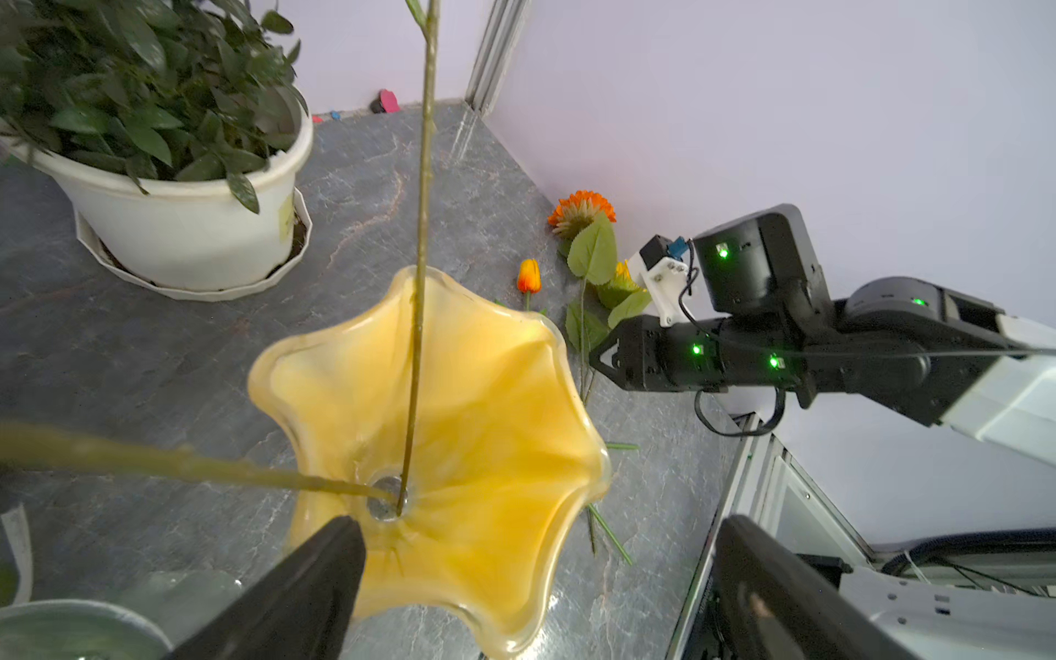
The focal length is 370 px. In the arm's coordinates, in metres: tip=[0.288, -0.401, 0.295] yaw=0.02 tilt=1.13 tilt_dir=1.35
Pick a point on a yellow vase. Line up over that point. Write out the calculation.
Yellow vase: at (331, 402)
Where the gripper would land: (377, 580)
Error right in the picture ≈ -0.059 m
Error up in the picture ≈ 0.055 m
Picture right, in the arm's axes = (cos(yaw), sin(yaw)) = (cos(0.02), sin(0.02)) = (1.000, 0.020)
Picture up, in the arm's axes = (-sin(yaw), cos(yaw)) = (-0.020, 1.000)
Move = error right * picture right + error up * picture up = -0.059 * (1.000, 0.020) + 0.055 * (-0.020, 1.000) = (-0.060, 0.054) m
Goal = tip + move = (0.288, -0.401) + (-0.060, 0.054) = (0.228, -0.347) m
Length of the move = sqrt((-0.060)^2 + 0.054^2) = 0.081 m
Already lined up (within 0.02 m)? 0.081 >= 0.02, so no
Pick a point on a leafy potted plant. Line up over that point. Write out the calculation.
Leafy potted plant: at (152, 104)
Where the gripper would land: (377, 580)
Error right in the picture ≈ -0.193 m
Error up in the picture ≈ 0.202 m
Picture right, in the arm's axes = (cos(yaw), sin(yaw)) = (cos(0.02), sin(0.02)) = (1.000, 0.020)
Picture up, in the arm's axes = (-sin(yaw), cos(yaw)) = (-0.020, 1.000)
Move = error right * picture right + error up * picture up = -0.193 * (1.000, 0.020) + 0.202 * (-0.020, 1.000) = (-0.197, 0.198) m
Goal = tip + move = (0.288, -0.401) + (-0.197, 0.198) = (0.091, -0.203) m
Length of the move = sqrt((-0.197)^2 + 0.198^2) = 0.279 m
Already lined up (within 0.02 m)? 0.279 >= 0.02, so no
